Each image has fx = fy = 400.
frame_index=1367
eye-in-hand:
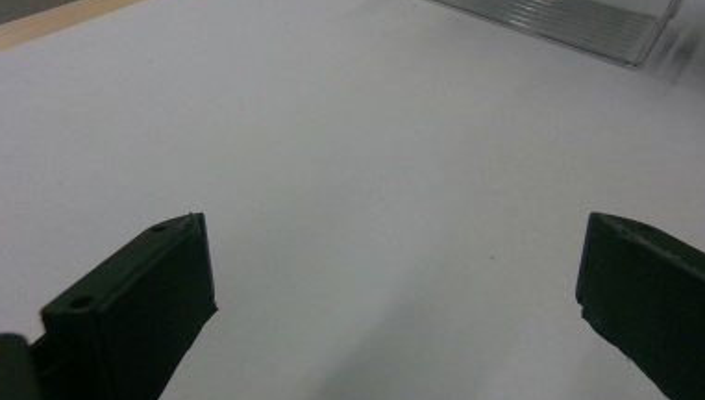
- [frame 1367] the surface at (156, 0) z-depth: 35.2 cm
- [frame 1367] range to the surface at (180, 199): 20.7 cm
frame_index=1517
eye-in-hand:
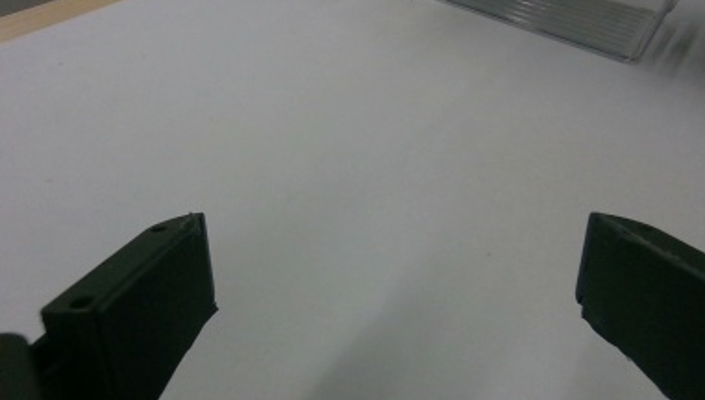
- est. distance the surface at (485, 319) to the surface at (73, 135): 24.1 cm
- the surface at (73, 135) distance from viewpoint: 23.2 cm
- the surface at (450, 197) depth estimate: 20.9 cm
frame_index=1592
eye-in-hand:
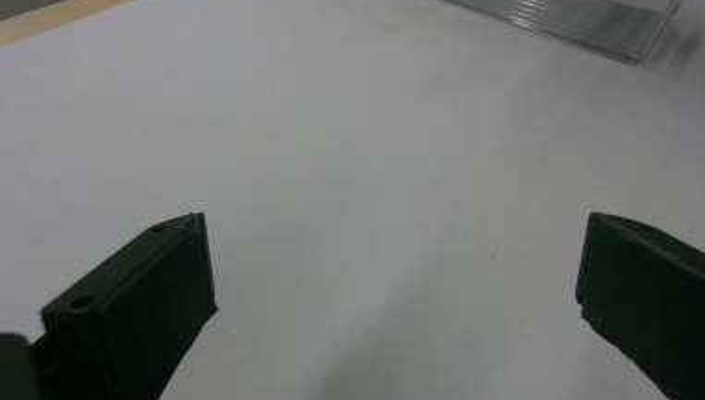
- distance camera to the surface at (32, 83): 26.6 cm
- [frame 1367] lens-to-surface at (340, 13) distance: 34.3 cm
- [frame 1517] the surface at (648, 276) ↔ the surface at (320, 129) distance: 19.2 cm
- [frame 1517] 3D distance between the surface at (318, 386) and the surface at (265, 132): 14.6 cm
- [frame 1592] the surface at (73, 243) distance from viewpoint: 18.7 cm
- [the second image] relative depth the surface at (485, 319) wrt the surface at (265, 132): -7.2 cm
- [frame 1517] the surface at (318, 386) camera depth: 14.8 cm
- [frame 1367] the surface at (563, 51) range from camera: 30.8 cm
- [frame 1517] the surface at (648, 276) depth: 7.3 cm
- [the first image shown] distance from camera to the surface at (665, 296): 7.2 cm
